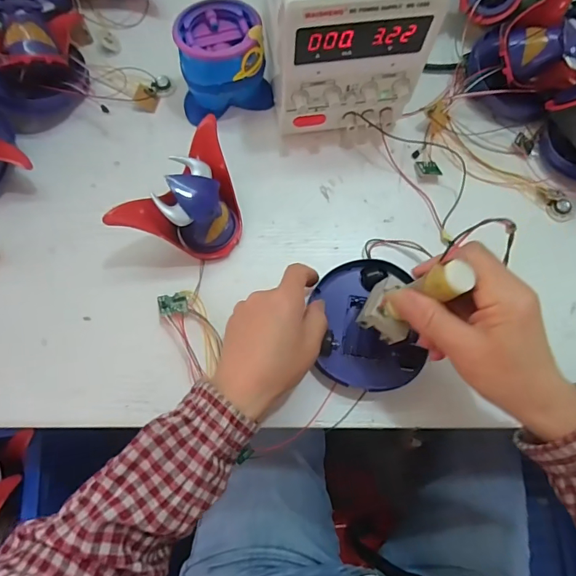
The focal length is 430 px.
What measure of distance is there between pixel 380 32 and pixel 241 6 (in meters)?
0.143

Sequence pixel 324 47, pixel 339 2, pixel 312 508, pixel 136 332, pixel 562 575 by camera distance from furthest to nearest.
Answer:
pixel 562 575, pixel 312 508, pixel 136 332, pixel 324 47, pixel 339 2

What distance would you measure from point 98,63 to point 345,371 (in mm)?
413

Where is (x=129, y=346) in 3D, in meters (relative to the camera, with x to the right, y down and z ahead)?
(-0.141, 0.052, 0.382)

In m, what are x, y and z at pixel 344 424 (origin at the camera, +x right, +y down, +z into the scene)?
(0.048, 0.115, 0.368)

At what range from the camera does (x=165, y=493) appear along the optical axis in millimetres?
273

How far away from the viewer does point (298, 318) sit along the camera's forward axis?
1.060 feet

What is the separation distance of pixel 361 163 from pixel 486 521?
1.428 feet

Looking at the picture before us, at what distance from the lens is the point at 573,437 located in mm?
260

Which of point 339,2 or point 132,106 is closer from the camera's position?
point 339,2

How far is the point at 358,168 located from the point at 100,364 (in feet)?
1.025

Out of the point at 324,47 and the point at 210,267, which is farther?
the point at 210,267

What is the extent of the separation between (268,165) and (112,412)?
0.897 ft

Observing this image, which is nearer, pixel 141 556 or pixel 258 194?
pixel 141 556

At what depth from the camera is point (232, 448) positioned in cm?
29.4

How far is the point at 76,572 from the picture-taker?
25.4 centimetres

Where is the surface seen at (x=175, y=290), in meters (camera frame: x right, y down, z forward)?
(-0.104, 0.002, 0.397)

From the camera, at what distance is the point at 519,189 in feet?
1.459

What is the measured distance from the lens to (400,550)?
0.524 meters

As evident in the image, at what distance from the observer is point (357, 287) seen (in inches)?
15.19

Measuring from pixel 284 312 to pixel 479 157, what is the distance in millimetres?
289

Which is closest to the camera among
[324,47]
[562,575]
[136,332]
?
[324,47]

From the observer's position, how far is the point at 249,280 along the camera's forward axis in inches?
15.83
